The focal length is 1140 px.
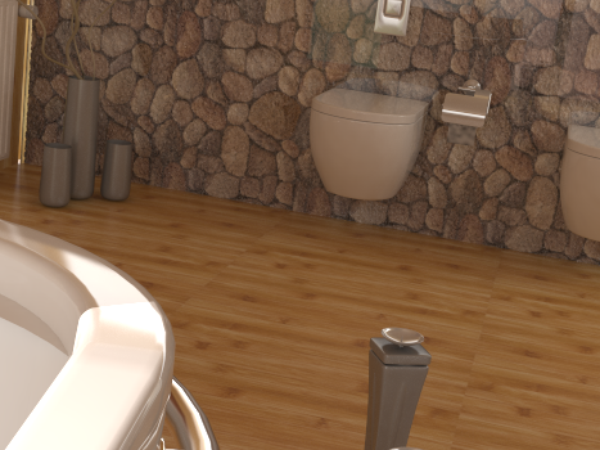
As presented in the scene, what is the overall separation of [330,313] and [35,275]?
7.15ft

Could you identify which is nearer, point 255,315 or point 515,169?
point 255,315

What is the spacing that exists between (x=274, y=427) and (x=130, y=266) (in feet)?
3.81

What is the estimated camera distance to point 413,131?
3.93m

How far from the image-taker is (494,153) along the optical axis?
425cm

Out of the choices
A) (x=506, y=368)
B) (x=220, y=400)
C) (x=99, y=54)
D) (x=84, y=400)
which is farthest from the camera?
(x=99, y=54)

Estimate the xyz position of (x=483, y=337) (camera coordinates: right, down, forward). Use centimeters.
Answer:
(53, 33, 330)

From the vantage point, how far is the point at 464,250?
14.0 feet

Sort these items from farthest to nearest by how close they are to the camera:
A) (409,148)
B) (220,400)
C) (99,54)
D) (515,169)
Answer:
(99,54) > (515,169) > (409,148) > (220,400)

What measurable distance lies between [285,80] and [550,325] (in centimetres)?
148

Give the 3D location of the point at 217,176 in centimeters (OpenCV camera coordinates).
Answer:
(-33, -19, 452)

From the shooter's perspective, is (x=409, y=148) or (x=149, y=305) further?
(x=409, y=148)

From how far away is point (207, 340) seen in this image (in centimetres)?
300

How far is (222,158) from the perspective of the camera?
4494 millimetres

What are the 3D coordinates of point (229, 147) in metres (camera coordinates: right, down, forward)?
(-0.28, -0.30, 4.48)

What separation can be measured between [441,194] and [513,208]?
27 centimetres

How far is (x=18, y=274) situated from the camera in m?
1.23

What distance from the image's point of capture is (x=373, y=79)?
4293 millimetres

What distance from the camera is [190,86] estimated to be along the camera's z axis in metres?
4.46

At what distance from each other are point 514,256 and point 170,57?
1.53 meters

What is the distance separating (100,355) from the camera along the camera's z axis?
3.20ft

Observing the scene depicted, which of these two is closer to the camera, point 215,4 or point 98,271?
point 98,271

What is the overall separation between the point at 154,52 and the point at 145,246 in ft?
3.34
